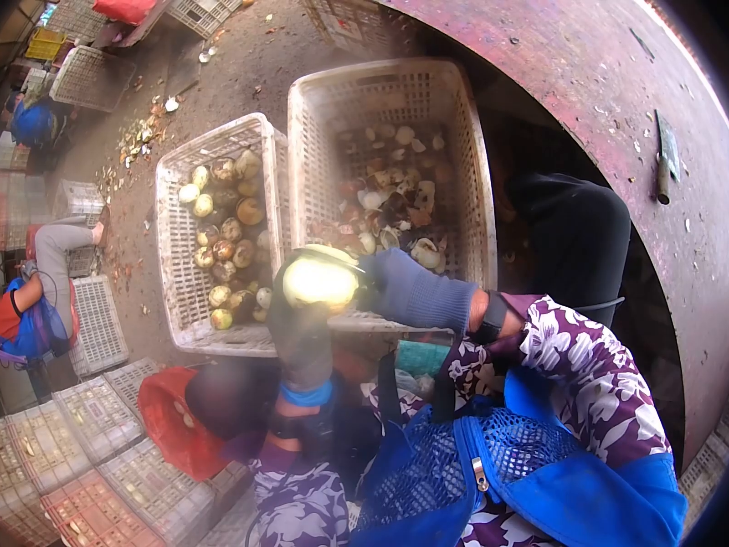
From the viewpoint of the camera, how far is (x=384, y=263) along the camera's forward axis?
11.11 inches

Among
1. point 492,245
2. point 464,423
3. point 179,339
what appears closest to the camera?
point 464,423

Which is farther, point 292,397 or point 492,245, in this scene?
point 492,245

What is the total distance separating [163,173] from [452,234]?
77.8 cm

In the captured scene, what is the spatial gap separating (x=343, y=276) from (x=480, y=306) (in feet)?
0.473

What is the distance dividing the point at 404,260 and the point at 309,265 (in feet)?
0.318

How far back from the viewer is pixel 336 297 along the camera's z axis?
26.4cm

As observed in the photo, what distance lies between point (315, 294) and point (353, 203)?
1.626ft

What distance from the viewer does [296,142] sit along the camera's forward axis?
0.485 metres

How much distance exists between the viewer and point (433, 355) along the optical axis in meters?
0.455

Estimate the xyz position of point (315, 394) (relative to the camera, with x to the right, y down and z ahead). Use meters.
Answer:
(-0.054, 0.138, 0.296)

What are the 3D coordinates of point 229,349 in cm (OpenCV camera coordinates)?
(-29.4, 16.5, 55.0)

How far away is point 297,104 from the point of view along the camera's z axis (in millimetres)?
487

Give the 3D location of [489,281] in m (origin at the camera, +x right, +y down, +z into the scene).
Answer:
(0.210, 0.010, 0.438)

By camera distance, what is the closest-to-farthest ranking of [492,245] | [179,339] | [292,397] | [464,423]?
[464,423], [292,397], [492,245], [179,339]

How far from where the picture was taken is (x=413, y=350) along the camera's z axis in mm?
464

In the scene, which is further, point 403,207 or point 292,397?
point 403,207

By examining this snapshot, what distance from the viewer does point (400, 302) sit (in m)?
0.277

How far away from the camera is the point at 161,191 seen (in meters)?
0.564

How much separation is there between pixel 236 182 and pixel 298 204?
29.0cm

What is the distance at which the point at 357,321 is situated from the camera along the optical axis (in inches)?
19.10

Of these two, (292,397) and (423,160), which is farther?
(423,160)

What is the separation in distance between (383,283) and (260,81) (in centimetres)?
91.9
